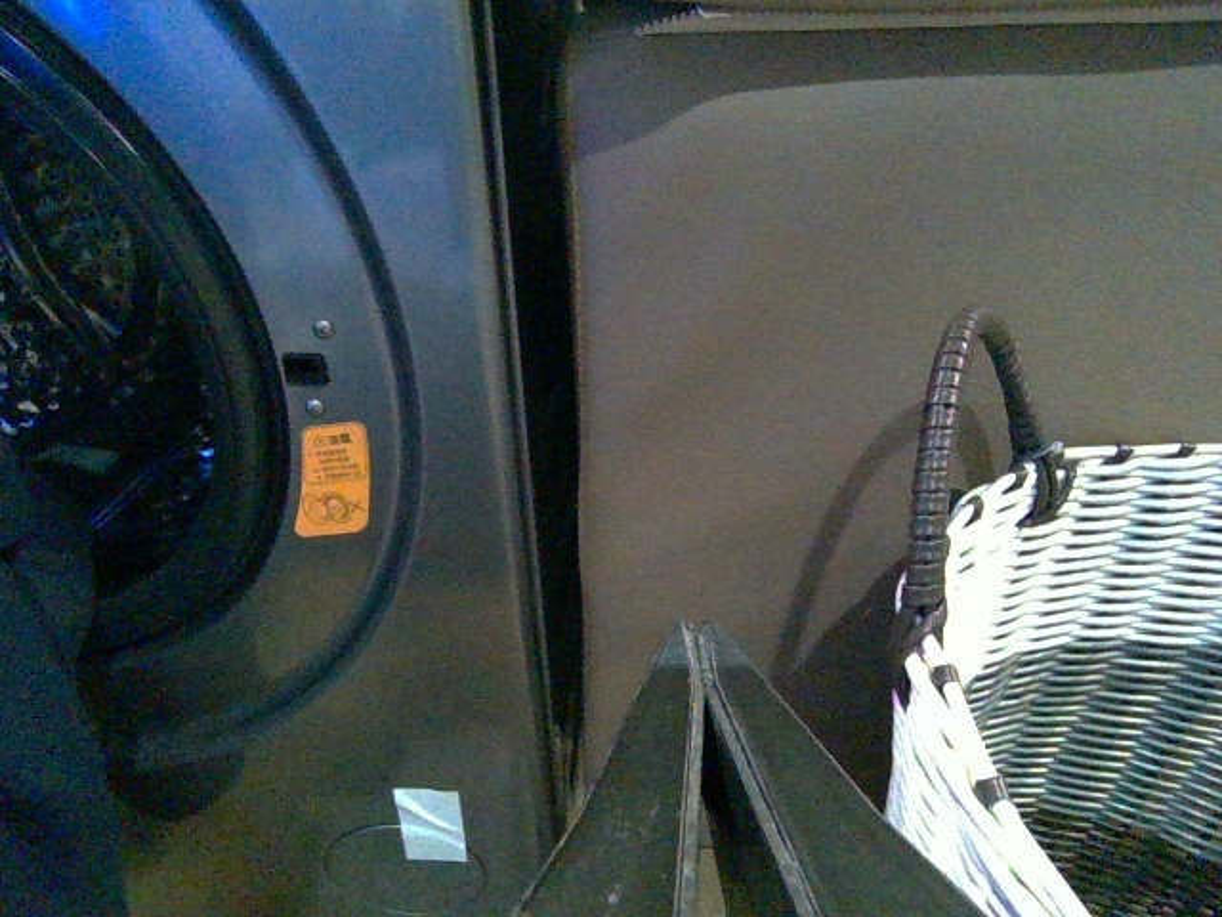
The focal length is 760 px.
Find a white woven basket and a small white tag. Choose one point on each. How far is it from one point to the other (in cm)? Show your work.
White woven basket: pixel (1058, 619), depth ≈ 40.1 cm
Small white tag: pixel (430, 812), depth ≈ 48.8 cm
Gap across the image ≈ 38.2 cm
Depth gap = 48.8 - 40.1 = 8.7 cm
Distance = √(gap across the image² + depth gap²) = √(38.2² + 8.7²) = 39.2 cm
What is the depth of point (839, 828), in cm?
6.6
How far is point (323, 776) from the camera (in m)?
0.475
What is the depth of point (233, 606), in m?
0.409
